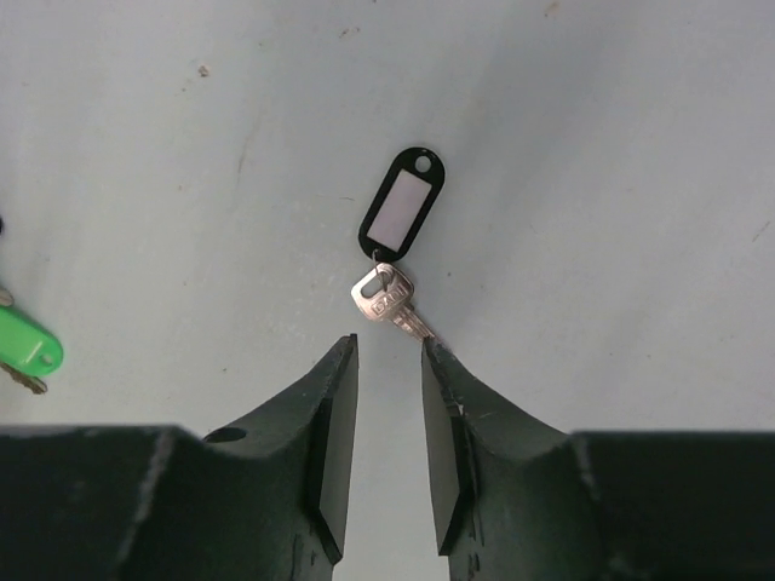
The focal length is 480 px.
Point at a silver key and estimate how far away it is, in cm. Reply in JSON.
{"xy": [389, 303], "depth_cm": 20.6}
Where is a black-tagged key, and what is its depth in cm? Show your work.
Location: (409, 188)
Opposite edges: (374, 260), (429, 150)
Size in the image = sqrt((429 - 374)^2 + (260 - 150)^2) = 123 px
Physical size: about 5.0 cm
Depth = focal length * physical size / size in the image = 480 * 5.0 / 123 = 19.5 cm
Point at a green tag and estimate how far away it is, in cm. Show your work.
Location: (30, 350)
Opposite edges: (9, 365), (38, 326)
Size in the image = sqrt((38 - 9)^2 + (365 - 326)^2) = 49 px
Physical size: about 2.3 cm
Depth = focal length * physical size / size in the image = 480 * 2.3 / 49 = 22.5 cm
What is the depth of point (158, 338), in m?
0.216
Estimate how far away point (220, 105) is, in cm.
19.0
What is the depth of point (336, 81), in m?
0.185
